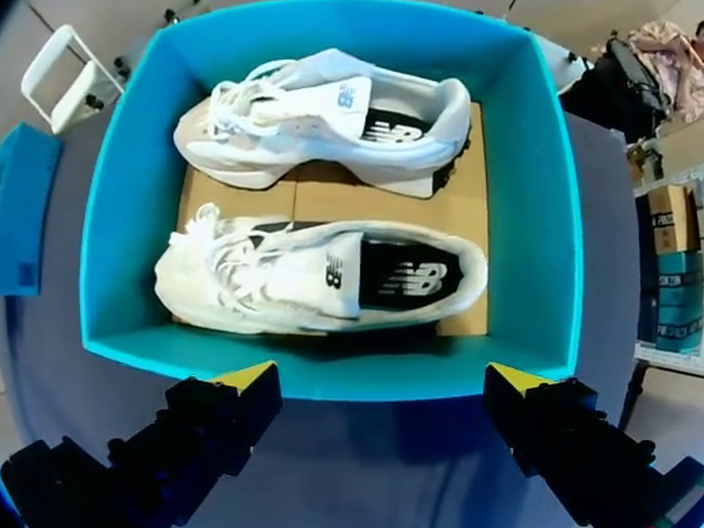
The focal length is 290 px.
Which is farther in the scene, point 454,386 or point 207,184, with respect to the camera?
point 207,184

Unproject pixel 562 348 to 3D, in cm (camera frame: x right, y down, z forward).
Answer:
(14.6, 6.1, 15.4)

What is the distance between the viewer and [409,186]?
0.269 meters

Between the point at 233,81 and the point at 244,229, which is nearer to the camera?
the point at 244,229

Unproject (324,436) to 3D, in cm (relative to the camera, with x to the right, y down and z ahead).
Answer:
(-3.6, 19.2, 27.6)

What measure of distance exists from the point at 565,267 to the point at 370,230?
143 mm

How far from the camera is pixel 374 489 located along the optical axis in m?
0.270

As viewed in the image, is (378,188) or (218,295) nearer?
(218,295)

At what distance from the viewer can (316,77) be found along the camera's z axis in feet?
0.672

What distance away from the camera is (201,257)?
0.202m

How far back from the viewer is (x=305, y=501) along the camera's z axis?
0.882 feet

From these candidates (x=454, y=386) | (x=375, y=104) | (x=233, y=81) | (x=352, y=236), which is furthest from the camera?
(x=233, y=81)

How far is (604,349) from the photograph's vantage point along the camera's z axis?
0.278 meters

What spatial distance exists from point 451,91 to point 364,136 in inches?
3.75

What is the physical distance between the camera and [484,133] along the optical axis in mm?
289

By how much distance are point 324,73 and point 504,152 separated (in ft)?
0.625

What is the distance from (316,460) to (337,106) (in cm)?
35.9

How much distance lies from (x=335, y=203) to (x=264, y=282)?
130mm

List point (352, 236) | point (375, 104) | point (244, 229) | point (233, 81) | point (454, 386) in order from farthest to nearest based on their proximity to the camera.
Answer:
point (233, 81) → point (375, 104) → point (244, 229) → point (352, 236) → point (454, 386)

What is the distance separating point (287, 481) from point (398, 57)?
497 mm

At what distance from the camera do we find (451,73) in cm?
24.8

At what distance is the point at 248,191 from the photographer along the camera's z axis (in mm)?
286

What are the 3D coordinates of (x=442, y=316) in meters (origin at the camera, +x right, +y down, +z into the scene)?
(0.059, 0.035, 0.180)
